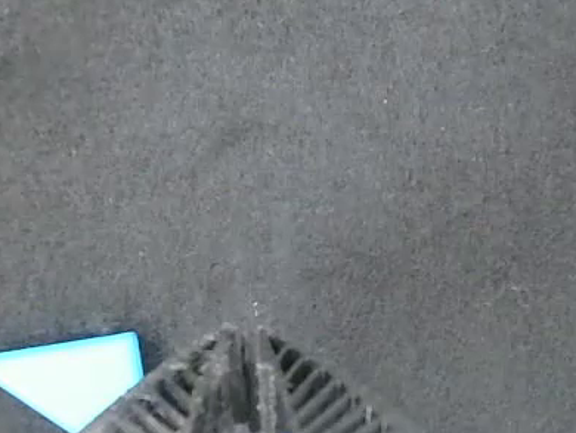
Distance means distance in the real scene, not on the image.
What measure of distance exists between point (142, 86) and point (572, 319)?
12.0 centimetres

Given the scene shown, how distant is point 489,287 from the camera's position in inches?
6.51

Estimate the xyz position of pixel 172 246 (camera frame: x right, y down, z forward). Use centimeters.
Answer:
(-2.8, 0.7, 15.9)

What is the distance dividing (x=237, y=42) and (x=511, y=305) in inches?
3.66

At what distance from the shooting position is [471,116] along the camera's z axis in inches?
6.59

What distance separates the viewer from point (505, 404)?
0.16 meters

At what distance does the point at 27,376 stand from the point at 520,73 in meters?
0.14

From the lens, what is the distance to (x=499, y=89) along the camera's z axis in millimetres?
168

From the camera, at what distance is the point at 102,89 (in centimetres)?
16.0

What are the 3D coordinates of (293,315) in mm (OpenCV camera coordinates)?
(1, 24, 161)

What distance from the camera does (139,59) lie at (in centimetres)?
16.1

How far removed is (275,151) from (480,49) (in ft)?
0.19

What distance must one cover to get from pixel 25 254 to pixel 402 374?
0.09 metres

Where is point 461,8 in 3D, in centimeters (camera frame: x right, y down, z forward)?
(4.3, -5.1, 16.9)

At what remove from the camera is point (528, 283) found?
166 millimetres

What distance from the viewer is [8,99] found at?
0.519 feet

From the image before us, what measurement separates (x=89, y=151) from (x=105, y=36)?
2.7 cm

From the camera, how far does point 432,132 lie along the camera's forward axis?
166 mm
